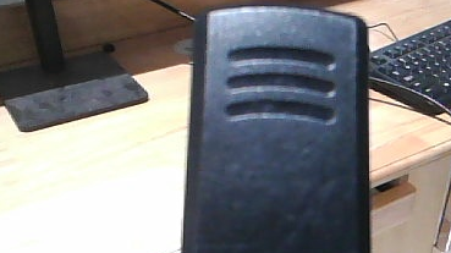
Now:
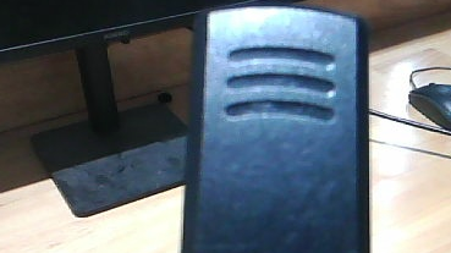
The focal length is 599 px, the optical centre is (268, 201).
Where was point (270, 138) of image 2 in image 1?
moved
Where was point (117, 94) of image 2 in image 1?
[68, 45]
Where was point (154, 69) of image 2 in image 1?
[100, 23]
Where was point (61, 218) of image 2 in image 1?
[9, 132]
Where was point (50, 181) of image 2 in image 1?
[3, 107]
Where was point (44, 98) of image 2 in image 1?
[3, 45]
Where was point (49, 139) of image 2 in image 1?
[5, 78]
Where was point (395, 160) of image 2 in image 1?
hidden
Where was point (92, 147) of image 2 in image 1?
[40, 83]
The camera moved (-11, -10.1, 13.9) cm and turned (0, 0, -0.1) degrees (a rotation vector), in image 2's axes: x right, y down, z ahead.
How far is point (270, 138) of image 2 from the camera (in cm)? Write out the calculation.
Same point in image 1: it moved, so can't triangulate
Depth by eye: about 9.9 cm
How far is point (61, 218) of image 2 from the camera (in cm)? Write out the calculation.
Same point in image 1: (9, 132)
Lens distortion: small
Corrected for the turn = (9, 132) rotated by (0, 0, 0.1) degrees = (9, 132)
Parallax in y = 132 - 218 = -86 px
Pixels from centre = 132 - 201 = -69 px
Depth = (focal length * move down - pixels from centre * move ahead) / parallax = (599 * (-10.1) - (-69) * 13.9) / (-86) = (-6049.9 - (-959.1)) / (-86) = -5090.8 / (-86) = 59.2 cm
